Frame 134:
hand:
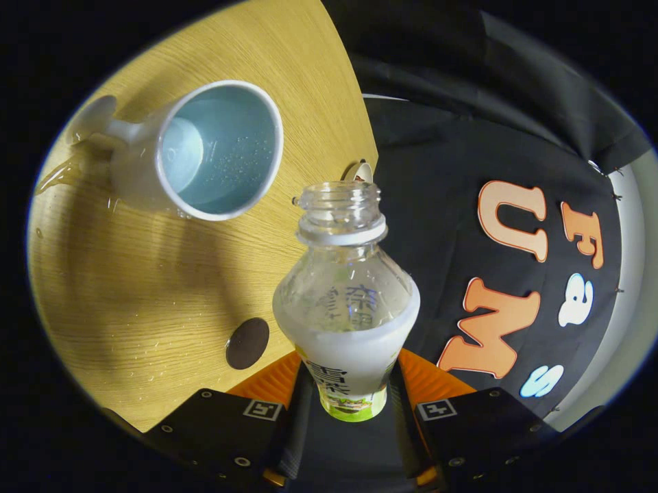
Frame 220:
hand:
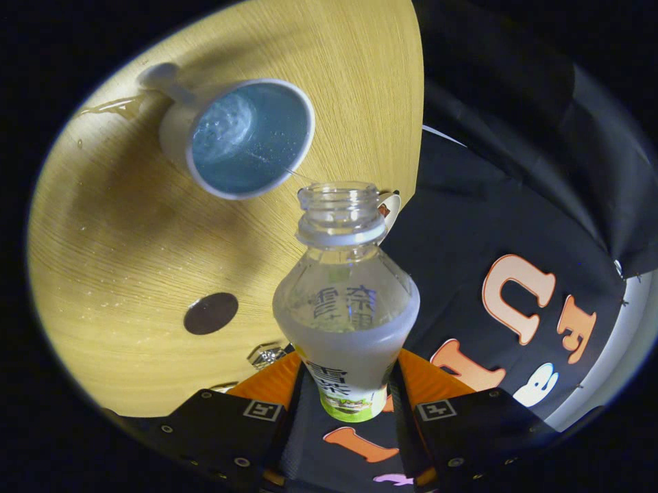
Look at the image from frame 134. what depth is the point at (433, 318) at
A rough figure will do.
Approx. 56 centimetres

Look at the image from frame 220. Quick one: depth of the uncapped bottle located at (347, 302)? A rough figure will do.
Approx. 8 centimetres

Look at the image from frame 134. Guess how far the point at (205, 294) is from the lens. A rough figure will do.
Approx. 23 centimetres

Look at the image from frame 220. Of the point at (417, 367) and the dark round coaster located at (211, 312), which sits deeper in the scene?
The dark round coaster located at (211, 312)

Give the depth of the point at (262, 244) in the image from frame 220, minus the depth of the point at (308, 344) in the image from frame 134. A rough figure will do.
26 centimetres

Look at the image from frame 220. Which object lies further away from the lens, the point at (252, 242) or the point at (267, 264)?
The point at (267, 264)

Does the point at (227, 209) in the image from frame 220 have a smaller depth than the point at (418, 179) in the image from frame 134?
Yes

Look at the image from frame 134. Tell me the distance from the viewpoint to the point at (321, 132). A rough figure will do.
Approx. 36 centimetres

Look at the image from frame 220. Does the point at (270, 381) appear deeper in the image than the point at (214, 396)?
Yes

